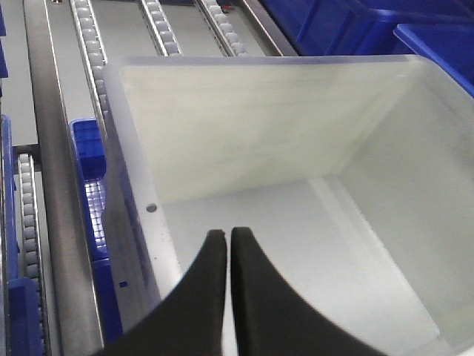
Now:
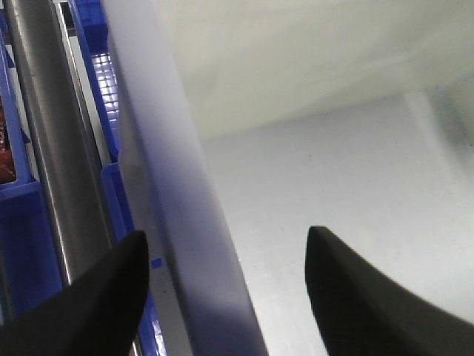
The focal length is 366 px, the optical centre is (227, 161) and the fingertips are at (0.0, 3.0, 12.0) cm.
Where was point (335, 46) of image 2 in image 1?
[234, 133]
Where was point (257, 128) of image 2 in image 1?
[202, 197]
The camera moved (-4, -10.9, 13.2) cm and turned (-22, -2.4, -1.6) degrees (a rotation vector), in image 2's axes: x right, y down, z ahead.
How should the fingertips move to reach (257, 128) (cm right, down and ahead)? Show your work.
Match in image 1: (202, 197)
Lens distortion: small
Corrected for the turn = (202, 197) rotated by (22, 2.4, 1.6) degrees = (218, 53)
Parallax in y = 53 - 128 = -75 px
Pixels from centre = 53 - 161 = -108 px
Depth = (focal length * move down - pixels from centre * move ahead) / parallax = (366 * (-10.9) - (-108) * 13.2) / (-75) = (-3989.4 - (-1425.6)) / (-75) = -2563.8 / (-75) = 34.2 cm
Right of the camera = (x - centre x) * depth / focal length = (257 - 227) * 34.2 / 366 = 2.8 cm
Down from the camera = (y - centre y) * depth / focal length = (128 - 161) * 34.2 / 366 = -3.1 cm
From the fingertips = (right, down, depth) - fingertips = (2.8, -3.1, 34.2) - (0.0, 3.0, 12.0) = (2.8, -6.1, 22.2) cm
Between the fingers? no
